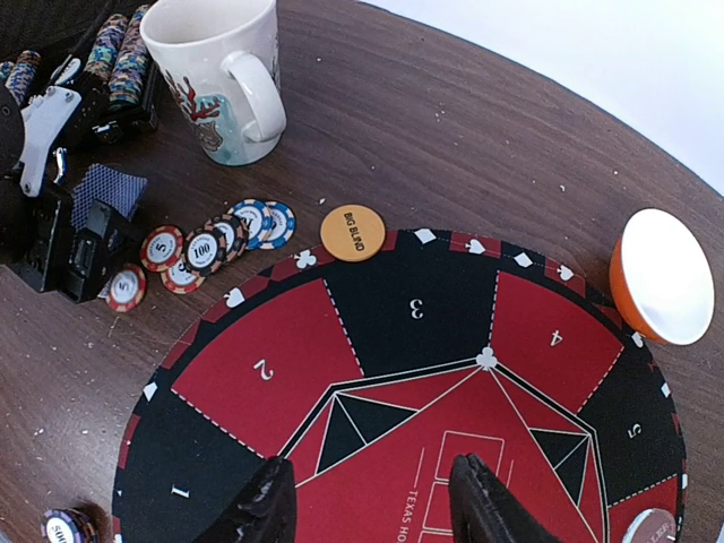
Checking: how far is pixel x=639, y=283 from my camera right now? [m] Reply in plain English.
The distance from the camera to pixel x=639, y=283 is 0.285 meters.

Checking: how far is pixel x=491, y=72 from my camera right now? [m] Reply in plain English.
The distance from the camera to pixel x=491, y=72 is 0.380 meters.

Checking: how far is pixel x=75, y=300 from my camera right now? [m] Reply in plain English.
The distance from the camera to pixel x=75, y=300 is 0.199 meters.

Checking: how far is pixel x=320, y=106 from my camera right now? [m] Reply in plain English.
The distance from the camera to pixel x=320, y=106 is 0.339 meters.

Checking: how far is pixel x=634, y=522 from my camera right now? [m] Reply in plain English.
The distance from the camera to pixel x=634, y=522 is 0.219 meters.

